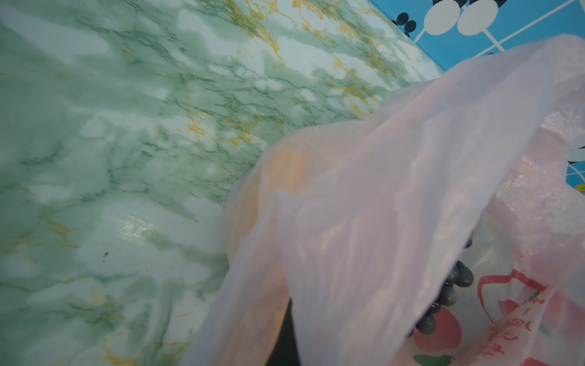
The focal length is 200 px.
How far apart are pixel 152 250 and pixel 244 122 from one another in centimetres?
11.4

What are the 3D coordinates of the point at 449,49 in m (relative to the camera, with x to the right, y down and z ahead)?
(0.295, -0.230, 0.411)

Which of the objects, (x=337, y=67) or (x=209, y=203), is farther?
(x=337, y=67)

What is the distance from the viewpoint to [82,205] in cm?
12.4

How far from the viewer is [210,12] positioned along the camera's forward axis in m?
0.199

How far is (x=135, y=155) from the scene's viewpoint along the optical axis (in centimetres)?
14.3

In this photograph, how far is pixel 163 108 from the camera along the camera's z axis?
0.519 ft

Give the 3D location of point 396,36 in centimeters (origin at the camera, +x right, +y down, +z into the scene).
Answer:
(16.3, -21.9, 35.4)

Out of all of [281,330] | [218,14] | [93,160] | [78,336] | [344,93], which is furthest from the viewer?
[344,93]

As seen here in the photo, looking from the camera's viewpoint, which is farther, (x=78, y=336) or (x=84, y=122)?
(x=84, y=122)

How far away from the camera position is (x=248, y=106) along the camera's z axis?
0.191m

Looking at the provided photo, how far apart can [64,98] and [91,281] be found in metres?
0.110

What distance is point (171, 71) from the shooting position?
0.168m

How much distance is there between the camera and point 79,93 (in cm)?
13.8

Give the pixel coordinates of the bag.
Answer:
(411,189)

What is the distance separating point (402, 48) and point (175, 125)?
37.2 centimetres

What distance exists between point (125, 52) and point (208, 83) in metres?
0.060

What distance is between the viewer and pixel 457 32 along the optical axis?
0.384 meters
